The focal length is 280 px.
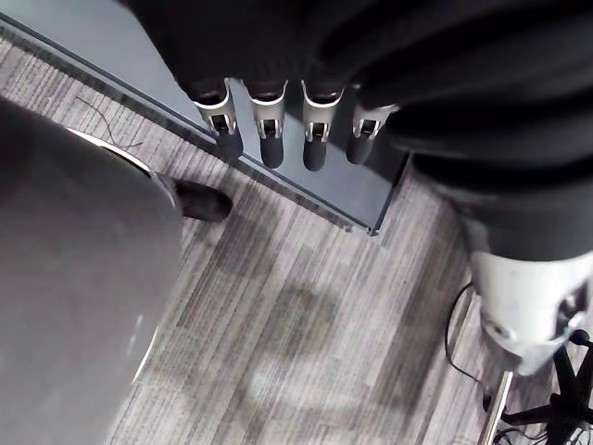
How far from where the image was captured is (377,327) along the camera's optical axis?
29.91 inches

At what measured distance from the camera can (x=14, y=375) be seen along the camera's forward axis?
0.12 metres

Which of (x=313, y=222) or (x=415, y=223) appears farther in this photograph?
(x=415, y=223)

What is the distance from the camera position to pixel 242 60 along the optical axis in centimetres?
7.5

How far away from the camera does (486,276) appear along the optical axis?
4.02 inches

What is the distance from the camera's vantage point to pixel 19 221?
11.8cm

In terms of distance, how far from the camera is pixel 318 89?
0.11 m

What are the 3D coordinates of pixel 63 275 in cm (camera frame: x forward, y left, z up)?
(14.0, 11.9, -2.2)

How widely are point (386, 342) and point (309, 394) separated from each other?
245 millimetres

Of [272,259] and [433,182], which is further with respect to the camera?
[272,259]

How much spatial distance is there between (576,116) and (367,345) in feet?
2.55

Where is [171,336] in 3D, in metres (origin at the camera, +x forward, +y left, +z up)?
(0.571, 0.269, -0.212)

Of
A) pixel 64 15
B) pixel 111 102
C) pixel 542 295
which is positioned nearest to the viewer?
pixel 542 295

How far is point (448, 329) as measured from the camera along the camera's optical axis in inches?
33.75

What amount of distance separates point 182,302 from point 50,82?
44.3cm

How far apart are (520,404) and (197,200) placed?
1.27 m

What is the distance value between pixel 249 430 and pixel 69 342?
633mm

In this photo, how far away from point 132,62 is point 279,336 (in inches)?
22.65

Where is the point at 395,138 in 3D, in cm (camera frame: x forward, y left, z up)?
(8.4, -2.7, 2.7)

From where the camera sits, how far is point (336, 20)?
0.196 feet

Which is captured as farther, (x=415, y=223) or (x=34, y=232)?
(x=415, y=223)

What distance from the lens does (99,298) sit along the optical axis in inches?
6.43

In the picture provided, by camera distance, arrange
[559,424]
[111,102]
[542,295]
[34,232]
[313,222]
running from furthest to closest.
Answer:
[559,424], [313,222], [111,102], [34,232], [542,295]
